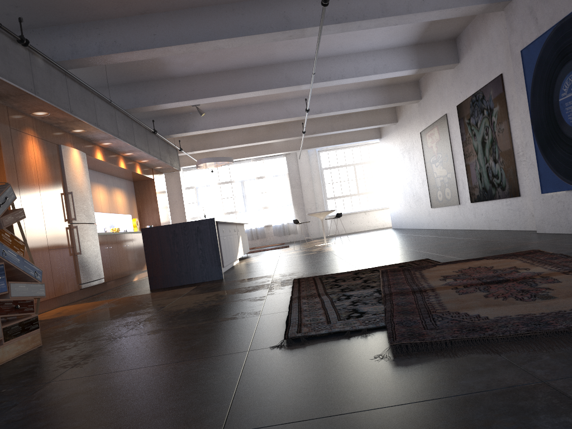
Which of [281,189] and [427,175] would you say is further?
[281,189]

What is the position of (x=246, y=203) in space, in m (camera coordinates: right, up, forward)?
(-2.61, 0.94, 21.37)

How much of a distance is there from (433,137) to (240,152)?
8.38 metres

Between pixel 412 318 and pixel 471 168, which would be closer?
pixel 412 318

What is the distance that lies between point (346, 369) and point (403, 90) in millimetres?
11946

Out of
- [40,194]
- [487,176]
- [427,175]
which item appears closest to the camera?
[40,194]

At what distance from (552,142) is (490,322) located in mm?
5197

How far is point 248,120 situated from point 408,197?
6.03 m

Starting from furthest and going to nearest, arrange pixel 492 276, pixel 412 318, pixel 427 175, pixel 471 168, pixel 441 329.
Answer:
pixel 427 175
pixel 471 168
pixel 492 276
pixel 412 318
pixel 441 329

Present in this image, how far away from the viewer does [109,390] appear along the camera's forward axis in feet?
7.75

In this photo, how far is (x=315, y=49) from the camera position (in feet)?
31.3

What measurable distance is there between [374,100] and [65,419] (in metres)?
12.1

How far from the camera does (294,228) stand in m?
21.2

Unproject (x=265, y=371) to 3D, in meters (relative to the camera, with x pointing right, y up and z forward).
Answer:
(-0.19, -0.68, 2.29)

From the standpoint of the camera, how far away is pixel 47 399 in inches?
93.7

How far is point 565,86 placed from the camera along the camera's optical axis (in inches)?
247

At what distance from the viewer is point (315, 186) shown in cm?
2149

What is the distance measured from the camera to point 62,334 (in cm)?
440

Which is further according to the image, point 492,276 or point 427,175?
point 427,175

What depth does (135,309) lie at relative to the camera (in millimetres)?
5459

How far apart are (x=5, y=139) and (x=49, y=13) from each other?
1.86 meters

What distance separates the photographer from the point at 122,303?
632 centimetres

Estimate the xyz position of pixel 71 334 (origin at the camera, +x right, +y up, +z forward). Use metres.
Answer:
(-2.05, -0.95, 4.32)
